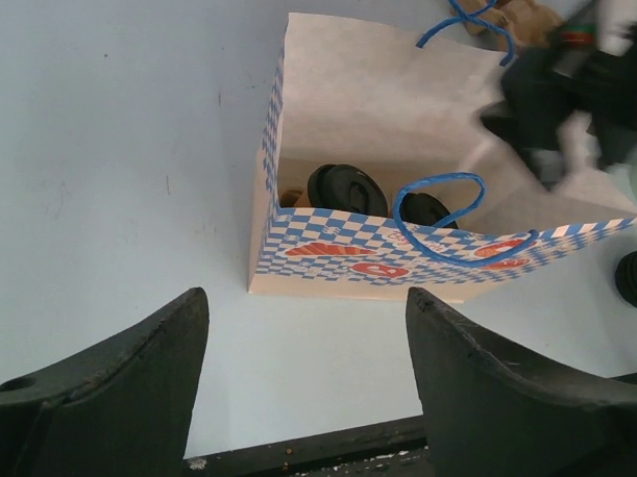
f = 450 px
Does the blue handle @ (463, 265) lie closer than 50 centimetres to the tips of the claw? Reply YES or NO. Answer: YES
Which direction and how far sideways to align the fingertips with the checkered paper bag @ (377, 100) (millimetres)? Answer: right by 65 millimetres
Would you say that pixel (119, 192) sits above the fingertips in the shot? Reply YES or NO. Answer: YES
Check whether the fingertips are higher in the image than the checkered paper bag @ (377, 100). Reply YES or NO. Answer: NO
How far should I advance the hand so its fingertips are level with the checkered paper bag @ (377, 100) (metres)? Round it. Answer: 0.29 metres
